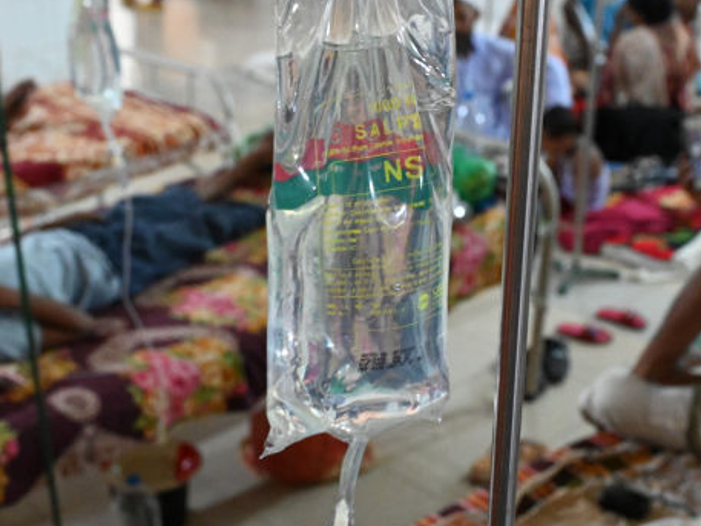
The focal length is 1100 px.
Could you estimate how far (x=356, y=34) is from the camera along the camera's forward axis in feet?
2.75

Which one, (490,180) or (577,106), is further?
(577,106)

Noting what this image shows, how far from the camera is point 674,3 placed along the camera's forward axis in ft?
19.3

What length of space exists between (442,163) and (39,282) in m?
2.31

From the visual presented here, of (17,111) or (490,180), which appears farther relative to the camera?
(17,111)

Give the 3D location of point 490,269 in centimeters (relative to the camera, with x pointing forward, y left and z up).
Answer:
(360, -46, -2)

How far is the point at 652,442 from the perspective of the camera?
8.99 feet

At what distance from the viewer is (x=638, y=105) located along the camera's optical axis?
5274 millimetres

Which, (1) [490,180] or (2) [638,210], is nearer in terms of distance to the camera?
(1) [490,180]

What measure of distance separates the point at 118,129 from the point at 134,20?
477cm

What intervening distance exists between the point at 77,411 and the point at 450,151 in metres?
1.85

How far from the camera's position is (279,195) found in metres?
0.83

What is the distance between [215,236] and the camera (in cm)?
352

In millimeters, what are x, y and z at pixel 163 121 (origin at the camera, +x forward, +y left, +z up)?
(4573, 768, 577)

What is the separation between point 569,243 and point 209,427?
2.03m

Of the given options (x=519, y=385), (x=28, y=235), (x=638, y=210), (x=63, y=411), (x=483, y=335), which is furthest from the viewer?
(x=638, y=210)

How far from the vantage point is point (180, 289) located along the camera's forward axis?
3.23m

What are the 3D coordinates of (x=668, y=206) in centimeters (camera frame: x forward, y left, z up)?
(495, -142, 25)

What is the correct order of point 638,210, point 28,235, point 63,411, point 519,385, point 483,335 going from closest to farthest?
point 519,385 → point 63,411 → point 28,235 → point 483,335 → point 638,210

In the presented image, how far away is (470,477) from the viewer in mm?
3126

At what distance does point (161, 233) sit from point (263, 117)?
2774 mm

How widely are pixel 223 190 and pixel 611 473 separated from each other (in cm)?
170

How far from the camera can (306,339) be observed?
867 millimetres
